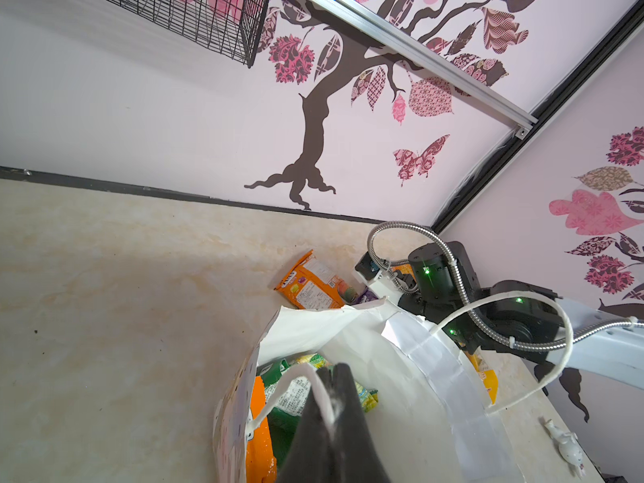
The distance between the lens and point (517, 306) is 30.9cm.
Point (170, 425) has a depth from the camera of 34.7cm.
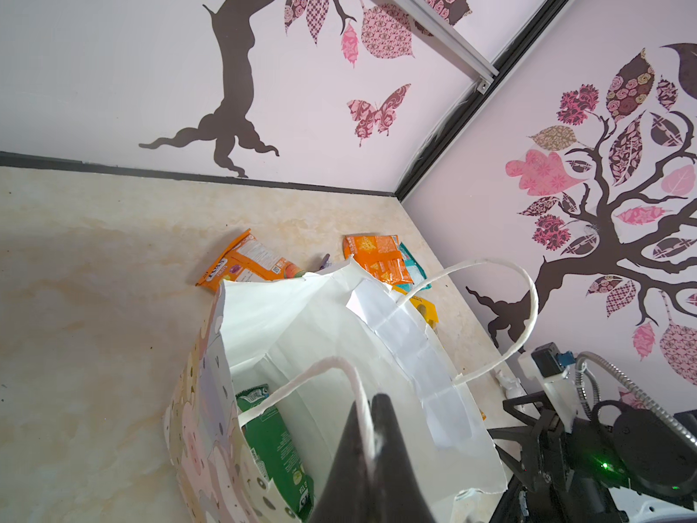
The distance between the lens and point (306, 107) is 61.4cm.
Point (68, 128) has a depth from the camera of 44.9cm.
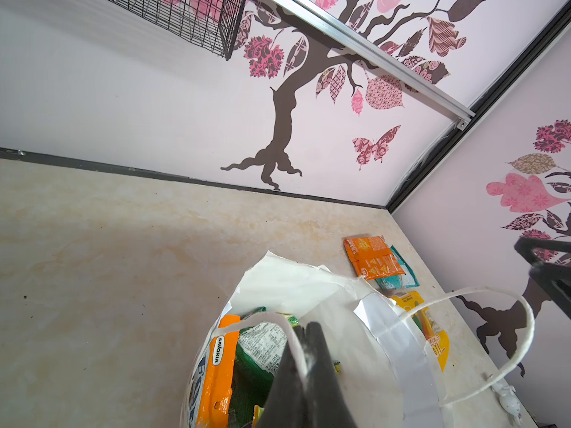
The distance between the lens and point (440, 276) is 83.6cm.
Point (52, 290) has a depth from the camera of 36.5cm.
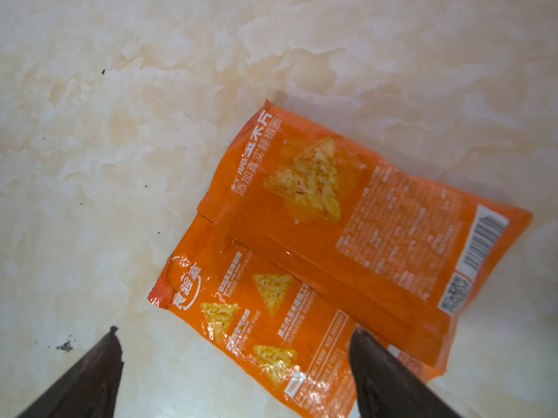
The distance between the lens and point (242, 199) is 14.0cm.
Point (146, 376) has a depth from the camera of 15.2cm.
